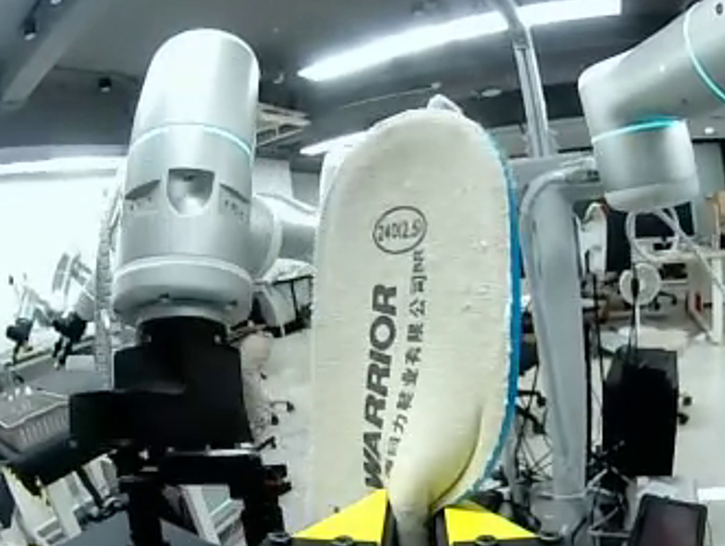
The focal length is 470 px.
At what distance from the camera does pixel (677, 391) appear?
Pixel (677, 391) appears at a camera distance of 1.178 m.

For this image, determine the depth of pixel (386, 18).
The depth of pixel (386, 18) is 4.142 m.

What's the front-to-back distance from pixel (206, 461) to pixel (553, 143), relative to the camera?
Behind pixel (206, 461), at a greater camera distance, sits pixel (553, 143), by 0.709 m.

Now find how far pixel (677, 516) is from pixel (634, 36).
The 3D distance between pixel (634, 36) and pixel (677, 516) comes to 4.988 m.

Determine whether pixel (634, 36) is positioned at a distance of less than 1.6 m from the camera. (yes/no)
No.

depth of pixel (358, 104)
In this image, the depth of pixel (358, 104) is roughly 5.626 m.

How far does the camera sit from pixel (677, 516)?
Pixel (677, 516) sits 0.849 m from the camera.

